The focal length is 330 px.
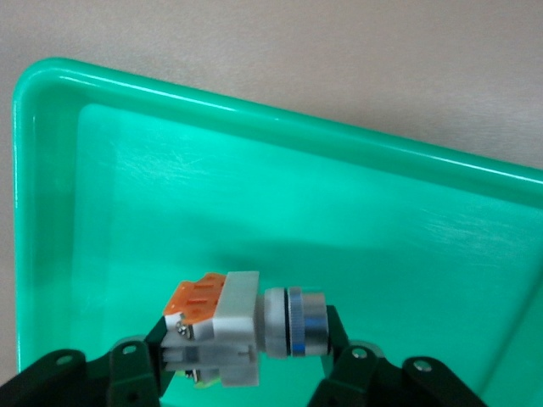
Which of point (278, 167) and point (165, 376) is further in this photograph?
point (278, 167)

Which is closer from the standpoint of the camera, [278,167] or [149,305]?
[278,167]

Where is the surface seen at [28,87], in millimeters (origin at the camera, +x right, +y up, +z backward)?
(-123, 60, -164)

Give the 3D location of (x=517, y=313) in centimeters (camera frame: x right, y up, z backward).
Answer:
(15.4, -6.7, -20.6)

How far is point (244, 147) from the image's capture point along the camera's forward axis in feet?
0.614

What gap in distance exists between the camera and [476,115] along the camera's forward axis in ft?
0.577

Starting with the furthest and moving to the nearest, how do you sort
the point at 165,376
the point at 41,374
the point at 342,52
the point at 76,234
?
the point at 76,234 > the point at 342,52 > the point at 165,376 > the point at 41,374

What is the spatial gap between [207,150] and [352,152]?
8.1 cm

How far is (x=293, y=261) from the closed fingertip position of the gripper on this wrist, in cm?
5.5

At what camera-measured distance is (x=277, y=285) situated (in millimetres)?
212

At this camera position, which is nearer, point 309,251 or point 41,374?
point 41,374

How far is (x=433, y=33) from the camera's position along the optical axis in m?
0.166

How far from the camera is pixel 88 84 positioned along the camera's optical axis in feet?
0.529

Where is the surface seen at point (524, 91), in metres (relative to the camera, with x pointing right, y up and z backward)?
(0.131, 0.060, -0.171)

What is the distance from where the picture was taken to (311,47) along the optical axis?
17.2 cm

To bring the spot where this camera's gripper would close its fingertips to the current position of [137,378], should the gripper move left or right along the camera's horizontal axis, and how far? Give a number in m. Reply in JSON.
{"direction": "left", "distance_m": 0.028}

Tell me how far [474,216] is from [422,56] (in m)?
0.095

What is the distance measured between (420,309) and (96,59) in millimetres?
244

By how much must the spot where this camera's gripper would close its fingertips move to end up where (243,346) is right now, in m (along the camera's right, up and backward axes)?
(-0.001, 0.013, 0.048)

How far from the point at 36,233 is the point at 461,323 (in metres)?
0.270

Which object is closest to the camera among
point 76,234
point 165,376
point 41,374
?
point 41,374

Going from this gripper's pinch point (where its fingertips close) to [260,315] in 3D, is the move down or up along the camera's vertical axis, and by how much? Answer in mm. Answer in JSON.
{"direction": "up", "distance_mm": 20}

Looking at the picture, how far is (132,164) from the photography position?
195 mm

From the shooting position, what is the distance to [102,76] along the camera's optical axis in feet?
0.518

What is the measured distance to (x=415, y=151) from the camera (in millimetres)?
157

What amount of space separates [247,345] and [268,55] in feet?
0.468

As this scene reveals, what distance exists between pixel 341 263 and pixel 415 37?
131 mm
